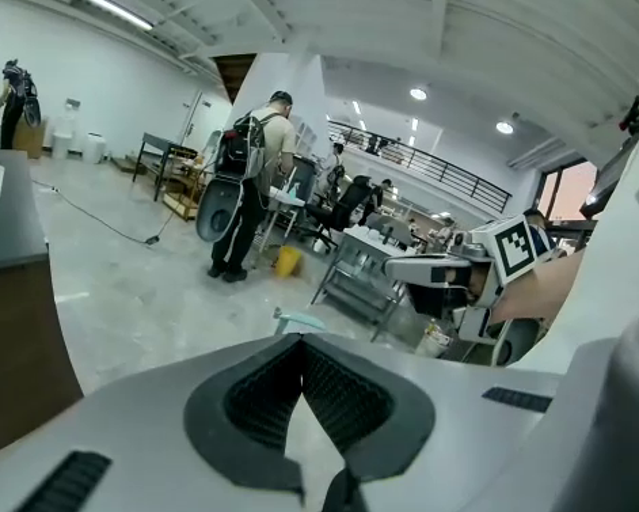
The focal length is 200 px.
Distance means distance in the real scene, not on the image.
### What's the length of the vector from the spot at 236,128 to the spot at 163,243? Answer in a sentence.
Going straight from the spot at 236,128 to the spot at 163,243 covers 123 centimeters.

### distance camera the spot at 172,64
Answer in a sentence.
The distance from the camera to the spot at 172,64 comes out to 269 centimeters.

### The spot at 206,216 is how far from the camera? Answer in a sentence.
Seen from the camera, the spot at 206,216 lies at a depth of 128 centimeters.

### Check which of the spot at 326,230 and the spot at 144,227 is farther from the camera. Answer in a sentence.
Of the spot at 326,230 and the spot at 144,227, the camera is farther from the spot at 326,230.

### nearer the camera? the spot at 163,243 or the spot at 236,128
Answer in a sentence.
When the spot at 163,243 and the spot at 236,128 are compared by distance to the camera, the closer is the spot at 236,128.

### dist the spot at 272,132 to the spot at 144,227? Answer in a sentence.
Taking depth into account, the spot at 272,132 and the spot at 144,227 are 158 centimeters apart.

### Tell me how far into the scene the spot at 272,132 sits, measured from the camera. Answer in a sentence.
The spot at 272,132 sits 122 centimeters from the camera.

